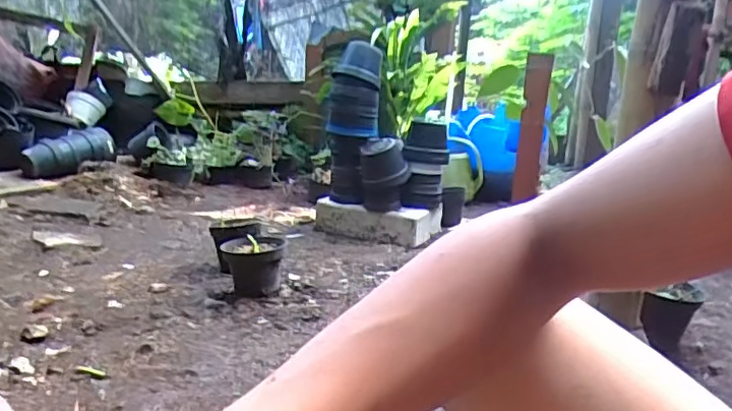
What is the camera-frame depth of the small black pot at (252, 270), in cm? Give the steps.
Edge pixels: (219, 246), (286, 246)
Actual size across the line of sight ≈ 14.7 cm
Apparent size = 286 − 219 = 67 px
Focal length ≈ 580 px
Distance = focal length × actual size ÷ apparent size = 580 × 14.7 ÷ 67 = 127.3 cm
